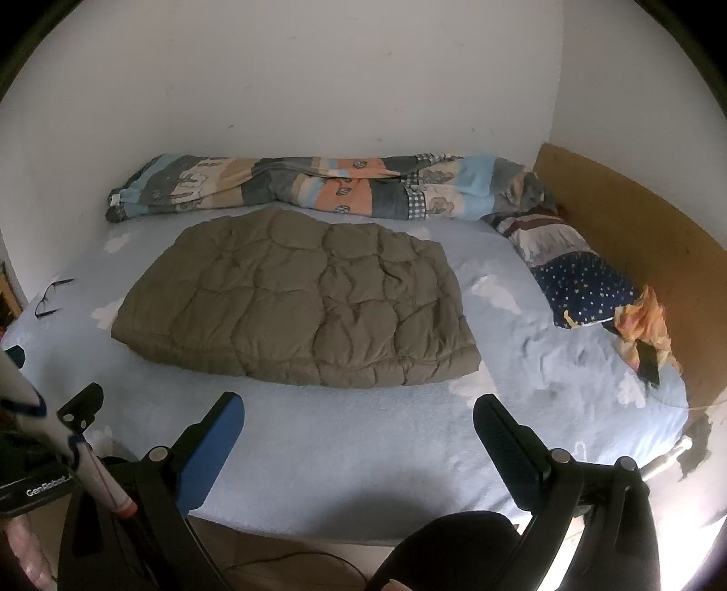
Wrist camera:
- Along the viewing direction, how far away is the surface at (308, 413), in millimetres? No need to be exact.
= 331
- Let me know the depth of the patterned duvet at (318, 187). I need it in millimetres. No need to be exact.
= 812
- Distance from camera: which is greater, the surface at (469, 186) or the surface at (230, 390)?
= surface at (469, 186)
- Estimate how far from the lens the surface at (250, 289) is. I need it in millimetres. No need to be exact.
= 349
